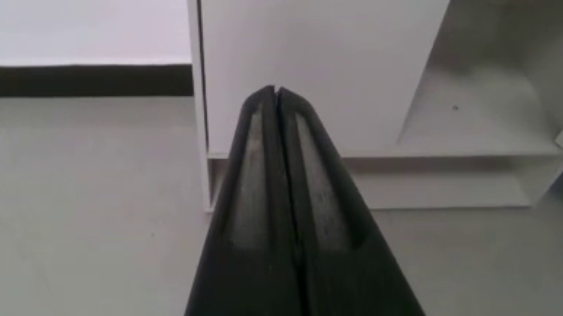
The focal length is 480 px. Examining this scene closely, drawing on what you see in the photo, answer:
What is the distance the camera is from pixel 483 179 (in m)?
0.70

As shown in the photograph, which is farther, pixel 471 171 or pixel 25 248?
pixel 471 171

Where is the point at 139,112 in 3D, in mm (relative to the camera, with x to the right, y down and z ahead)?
(-226, -71, 724)

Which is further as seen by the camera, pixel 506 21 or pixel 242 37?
pixel 506 21

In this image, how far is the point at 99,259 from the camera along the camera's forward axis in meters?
0.58

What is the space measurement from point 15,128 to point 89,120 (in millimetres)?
111

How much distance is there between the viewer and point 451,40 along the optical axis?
0.68 meters

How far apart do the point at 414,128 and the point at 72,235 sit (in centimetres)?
44.8

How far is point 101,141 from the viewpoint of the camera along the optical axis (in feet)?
2.25

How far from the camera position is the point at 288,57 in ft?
1.45

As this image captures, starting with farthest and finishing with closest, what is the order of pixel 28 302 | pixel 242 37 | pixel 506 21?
pixel 506 21
pixel 28 302
pixel 242 37

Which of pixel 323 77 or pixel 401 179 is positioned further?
pixel 401 179

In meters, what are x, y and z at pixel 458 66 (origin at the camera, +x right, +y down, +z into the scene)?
(0.234, -0.124, 0.651)

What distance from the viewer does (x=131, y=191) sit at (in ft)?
2.10

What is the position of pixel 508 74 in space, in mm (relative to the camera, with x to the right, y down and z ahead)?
(296, -111, 645)

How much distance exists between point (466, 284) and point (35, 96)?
674 mm

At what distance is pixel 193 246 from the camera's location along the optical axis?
60.2cm

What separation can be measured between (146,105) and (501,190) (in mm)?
537

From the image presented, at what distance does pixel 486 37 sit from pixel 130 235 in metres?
0.56

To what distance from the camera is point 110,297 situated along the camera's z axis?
549 millimetres

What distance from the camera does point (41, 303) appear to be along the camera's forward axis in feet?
1.75

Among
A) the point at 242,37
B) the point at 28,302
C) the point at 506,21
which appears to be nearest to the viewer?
the point at 242,37

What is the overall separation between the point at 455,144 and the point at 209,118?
29.4 centimetres
